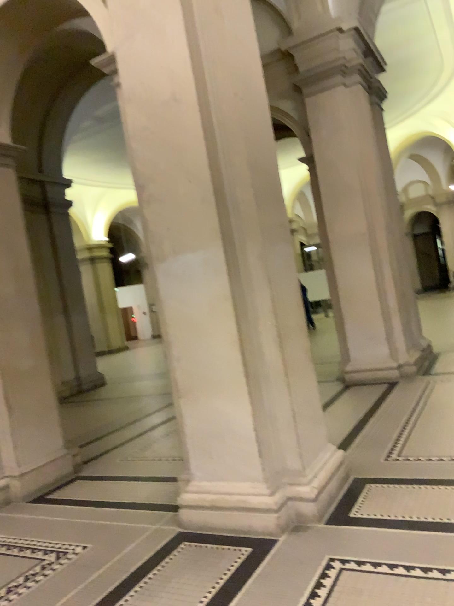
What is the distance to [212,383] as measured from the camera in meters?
3.19

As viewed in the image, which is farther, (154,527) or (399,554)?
(154,527)

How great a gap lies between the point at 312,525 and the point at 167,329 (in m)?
1.53

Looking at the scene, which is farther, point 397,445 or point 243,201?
point 397,445

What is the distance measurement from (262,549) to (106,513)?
4.66ft

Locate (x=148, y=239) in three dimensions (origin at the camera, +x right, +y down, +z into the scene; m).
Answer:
(-0.52, -0.38, 3.39)

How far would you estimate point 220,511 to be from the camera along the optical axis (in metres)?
3.19

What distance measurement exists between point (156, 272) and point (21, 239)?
2055mm

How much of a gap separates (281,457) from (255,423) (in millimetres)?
266

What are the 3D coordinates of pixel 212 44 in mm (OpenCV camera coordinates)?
(-82, -1570, 3152)

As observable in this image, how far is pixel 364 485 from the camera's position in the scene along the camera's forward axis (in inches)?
134

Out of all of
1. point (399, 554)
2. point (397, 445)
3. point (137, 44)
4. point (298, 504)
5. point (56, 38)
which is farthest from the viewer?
point (56, 38)

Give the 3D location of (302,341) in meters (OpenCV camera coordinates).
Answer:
(0.52, 0.30, 3.42)

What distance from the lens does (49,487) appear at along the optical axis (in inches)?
179

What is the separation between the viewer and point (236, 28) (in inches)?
127

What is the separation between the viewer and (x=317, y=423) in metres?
3.30

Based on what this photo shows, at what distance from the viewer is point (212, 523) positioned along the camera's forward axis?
10.5ft

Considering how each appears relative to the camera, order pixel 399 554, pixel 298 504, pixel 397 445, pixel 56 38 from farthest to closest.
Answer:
pixel 56 38 > pixel 397 445 > pixel 298 504 > pixel 399 554

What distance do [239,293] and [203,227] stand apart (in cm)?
47

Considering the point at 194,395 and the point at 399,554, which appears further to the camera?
the point at 194,395

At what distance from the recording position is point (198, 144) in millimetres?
3117

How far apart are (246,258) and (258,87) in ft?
3.98

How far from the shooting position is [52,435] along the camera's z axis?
4.74 meters
